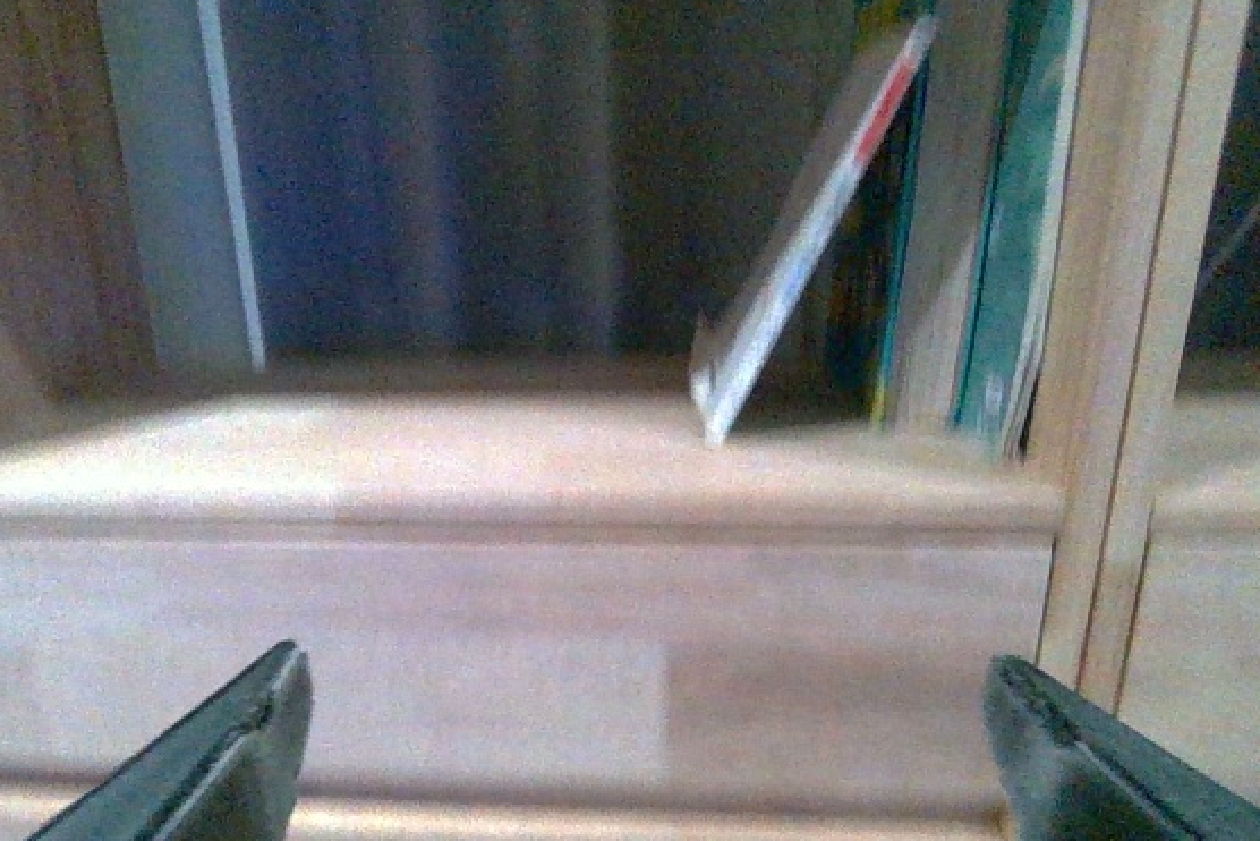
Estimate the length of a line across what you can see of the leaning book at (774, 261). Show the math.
Actual size ≈ 21.2 cm
Opposite edges: (696, 409), (902, 21)
Size in pixels = √((902 − 696)² + (409 − 21)²) = 439 px
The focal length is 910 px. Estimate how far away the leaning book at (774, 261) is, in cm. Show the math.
Depth = focal length × actual size / size in pixels = 910 × 21.2 / 439 = 43.9 cm
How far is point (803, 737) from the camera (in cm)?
41.8
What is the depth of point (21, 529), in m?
0.423
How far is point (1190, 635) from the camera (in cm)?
38.6
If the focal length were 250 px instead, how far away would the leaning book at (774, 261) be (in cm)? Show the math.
Depth = focal length × actual size / size in pixels = 250 × 21.2 / 439 = 12.1 cm
